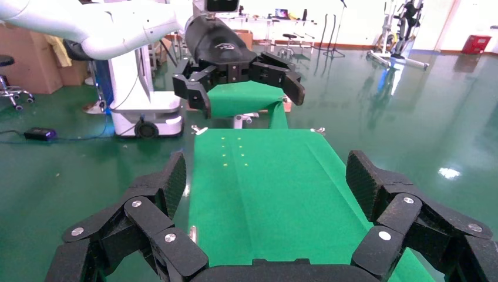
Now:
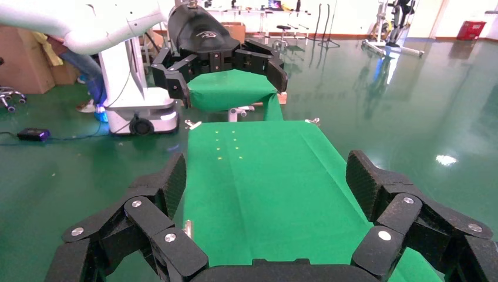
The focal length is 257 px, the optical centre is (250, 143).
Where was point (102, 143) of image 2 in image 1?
[107, 144]
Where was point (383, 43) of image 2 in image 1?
[388, 55]
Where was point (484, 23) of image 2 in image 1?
[489, 38]
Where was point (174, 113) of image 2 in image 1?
[179, 117]
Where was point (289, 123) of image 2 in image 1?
[294, 132]
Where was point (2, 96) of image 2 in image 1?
[11, 95]
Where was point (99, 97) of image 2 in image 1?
[106, 99]
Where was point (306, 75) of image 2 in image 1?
[311, 84]
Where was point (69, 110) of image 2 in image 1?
[75, 110]
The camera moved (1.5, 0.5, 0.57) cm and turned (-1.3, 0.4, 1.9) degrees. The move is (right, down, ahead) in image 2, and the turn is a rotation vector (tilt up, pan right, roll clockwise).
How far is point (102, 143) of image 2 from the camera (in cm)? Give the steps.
In image 1: (107, 144)
Lens distortion: small
Without the rotation = (107, 144) rotated by (1.3, -0.4, -1.9) degrees = (105, 143)
Shift in x = 105 - 102 = 3 px, too small to triangulate
Depth by eye ~ 182.3 cm
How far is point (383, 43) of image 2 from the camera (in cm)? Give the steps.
In image 1: (388, 55)
Lens distortion: small
Without the rotation = (388, 55) rotated by (1.3, -0.4, -1.9) degrees = (384, 44)
Shift in x = 384 - 383 = 1 px, too small to triangulate
Depth by eye ~ 446.7 cm
